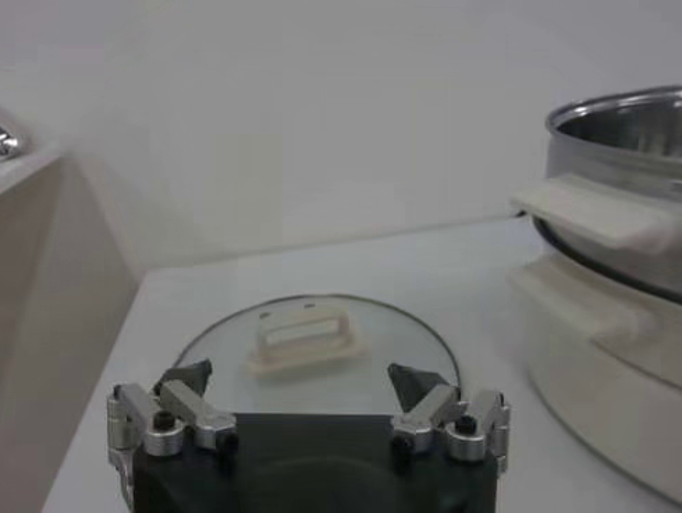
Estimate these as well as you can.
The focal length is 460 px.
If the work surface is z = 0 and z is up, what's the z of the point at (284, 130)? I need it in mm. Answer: 175 mm.
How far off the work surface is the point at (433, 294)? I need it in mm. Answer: 0 mm.
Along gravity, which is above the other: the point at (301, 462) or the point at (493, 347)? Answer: The point at (301, 462).
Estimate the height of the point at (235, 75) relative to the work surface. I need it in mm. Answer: 256 mm.
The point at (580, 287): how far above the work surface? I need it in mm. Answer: 141 mm.
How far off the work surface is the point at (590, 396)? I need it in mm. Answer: 55 mm.
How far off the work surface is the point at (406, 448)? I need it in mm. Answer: 205 mm.
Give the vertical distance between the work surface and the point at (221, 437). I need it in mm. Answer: 213 mm.
